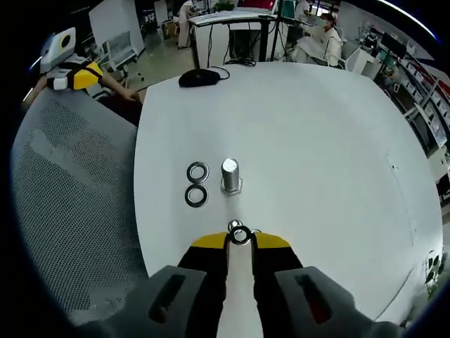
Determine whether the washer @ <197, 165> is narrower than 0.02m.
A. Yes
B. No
B. No
